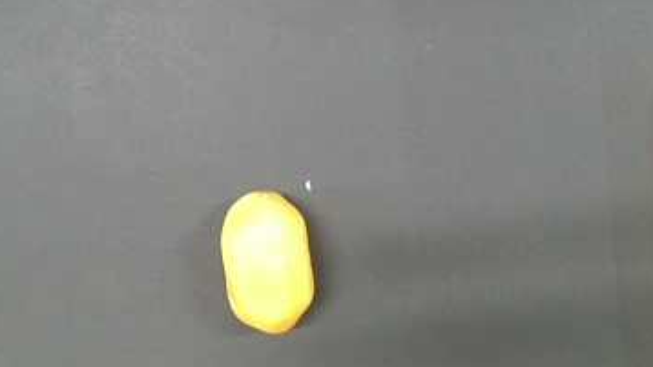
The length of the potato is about 9.4 cm.
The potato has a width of 5.7 cm.
